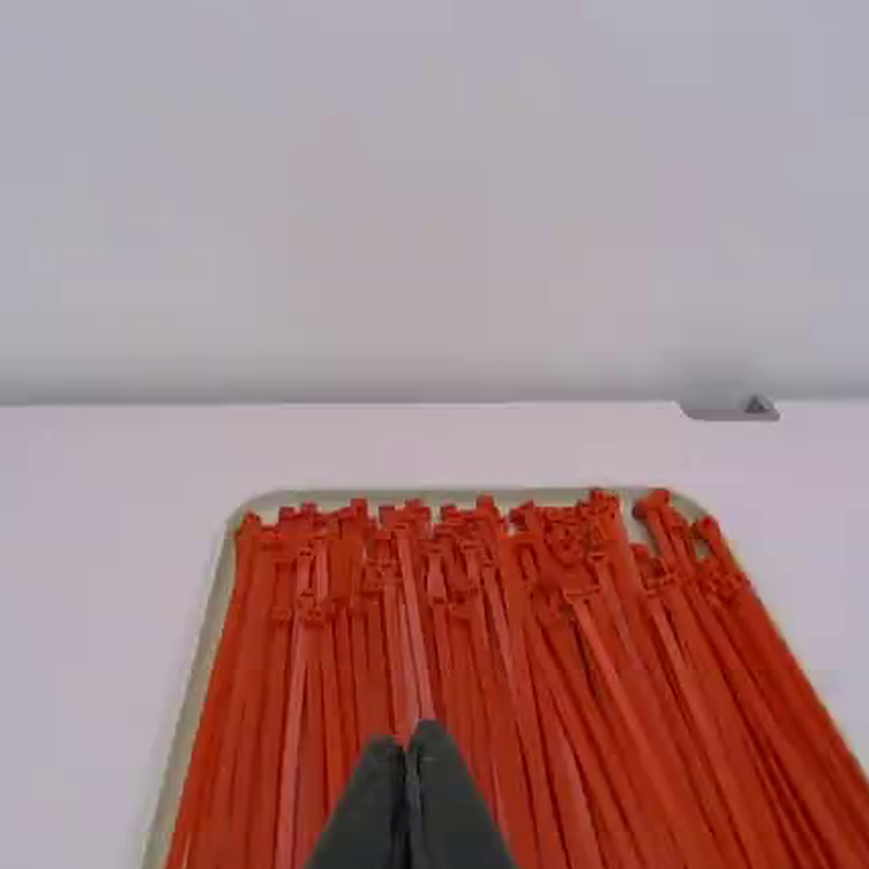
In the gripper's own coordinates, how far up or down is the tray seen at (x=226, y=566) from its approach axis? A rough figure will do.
down by 14 cm

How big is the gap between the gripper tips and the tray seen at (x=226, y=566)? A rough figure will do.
32 cm

